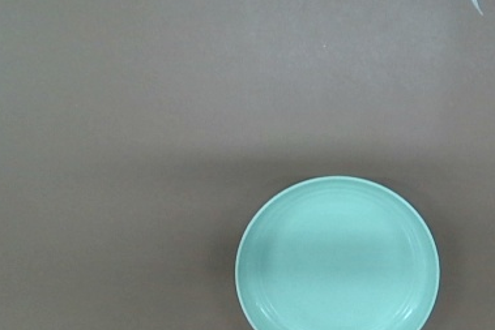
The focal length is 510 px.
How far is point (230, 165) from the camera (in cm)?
50.8
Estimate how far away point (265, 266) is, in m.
0.52
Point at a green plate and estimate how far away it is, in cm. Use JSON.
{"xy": [340, 268], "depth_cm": 51.6}
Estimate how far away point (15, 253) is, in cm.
52.9
